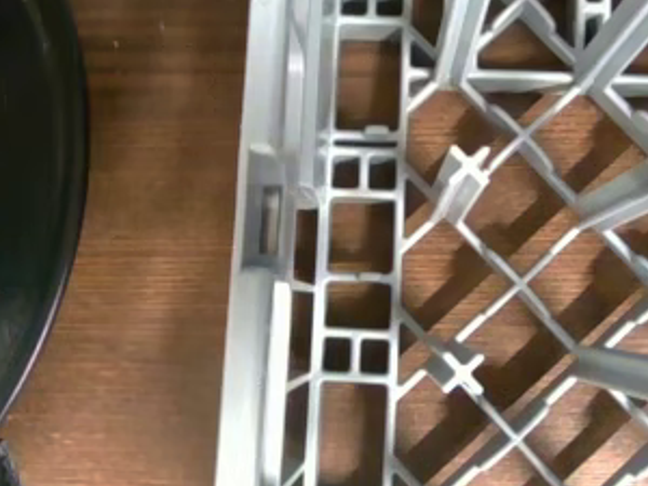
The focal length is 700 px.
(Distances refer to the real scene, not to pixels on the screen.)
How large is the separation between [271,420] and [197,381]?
84 mm

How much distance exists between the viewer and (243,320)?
0.577 feet

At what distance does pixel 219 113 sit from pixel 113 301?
8.6 cm

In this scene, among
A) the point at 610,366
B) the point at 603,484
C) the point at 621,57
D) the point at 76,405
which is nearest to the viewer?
the point at 610,366

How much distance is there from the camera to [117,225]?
0.285 m

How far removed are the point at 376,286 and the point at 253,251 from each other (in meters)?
0.095

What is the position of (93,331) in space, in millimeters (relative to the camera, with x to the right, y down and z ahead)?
(-91, 35, 282)

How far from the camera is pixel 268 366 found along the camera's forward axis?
0.606ft

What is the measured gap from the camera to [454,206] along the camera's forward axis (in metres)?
0.227

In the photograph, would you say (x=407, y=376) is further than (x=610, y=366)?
Yes

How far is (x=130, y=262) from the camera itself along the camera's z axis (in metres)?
0.283

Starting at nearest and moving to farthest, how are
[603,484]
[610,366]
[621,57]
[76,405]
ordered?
[610,366] < [621,57] < [603,484] < [76,405]

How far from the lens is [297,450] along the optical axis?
0.262 metres

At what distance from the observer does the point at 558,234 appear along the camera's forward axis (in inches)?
10.60

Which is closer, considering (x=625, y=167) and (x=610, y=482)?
(x=610, y=482)

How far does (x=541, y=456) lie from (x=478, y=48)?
0.156 m

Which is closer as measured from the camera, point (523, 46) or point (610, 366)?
point (610, 366)

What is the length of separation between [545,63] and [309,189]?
0.365 feet

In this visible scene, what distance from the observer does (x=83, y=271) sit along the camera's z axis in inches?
11.22

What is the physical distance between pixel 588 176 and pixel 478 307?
2.66 inches

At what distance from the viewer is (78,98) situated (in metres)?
0.276

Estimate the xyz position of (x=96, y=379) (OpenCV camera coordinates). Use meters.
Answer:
(-0.089, 0.053, 0.280)

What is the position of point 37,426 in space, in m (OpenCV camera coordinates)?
(-0.112, 0.072, 0.280)
